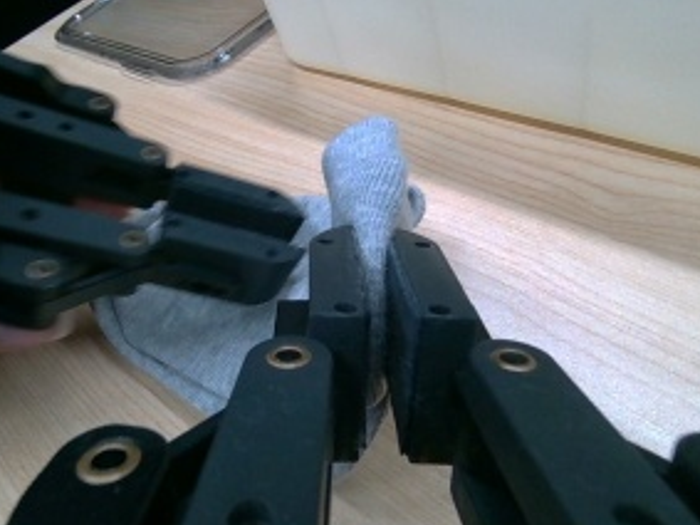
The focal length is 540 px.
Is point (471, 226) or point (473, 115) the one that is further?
point (473, 115)

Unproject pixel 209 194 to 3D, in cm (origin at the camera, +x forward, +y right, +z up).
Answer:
(15.2, -4.1, 2.0)

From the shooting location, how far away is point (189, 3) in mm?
373

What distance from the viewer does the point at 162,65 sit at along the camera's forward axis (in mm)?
315

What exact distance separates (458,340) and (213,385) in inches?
4.10

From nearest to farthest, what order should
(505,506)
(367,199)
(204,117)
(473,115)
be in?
(505,506) < (367,199) < (473,115) < (204,117)

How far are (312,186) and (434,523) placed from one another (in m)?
0.13

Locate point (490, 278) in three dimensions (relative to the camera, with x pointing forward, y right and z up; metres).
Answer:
(0.169, 0.044, -0.005)

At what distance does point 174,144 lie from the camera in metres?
0.26

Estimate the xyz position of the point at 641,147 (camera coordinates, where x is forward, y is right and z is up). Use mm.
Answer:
(188, 100, 40)

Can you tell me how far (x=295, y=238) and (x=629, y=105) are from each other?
0.12 meters

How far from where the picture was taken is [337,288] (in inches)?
3.18

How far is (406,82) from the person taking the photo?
0.23m

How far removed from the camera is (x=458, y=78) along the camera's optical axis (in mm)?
212

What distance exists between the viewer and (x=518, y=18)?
0.578 feet

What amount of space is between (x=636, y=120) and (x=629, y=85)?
1.3 centimetres

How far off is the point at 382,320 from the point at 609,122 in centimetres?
13.4

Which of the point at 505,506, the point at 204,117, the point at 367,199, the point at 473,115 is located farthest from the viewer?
the point at 204,117

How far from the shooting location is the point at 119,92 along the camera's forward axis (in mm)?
315

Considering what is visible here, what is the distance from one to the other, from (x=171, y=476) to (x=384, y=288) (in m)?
0.05

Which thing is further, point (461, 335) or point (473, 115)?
point (473, 115)

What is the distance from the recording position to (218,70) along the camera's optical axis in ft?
0.99
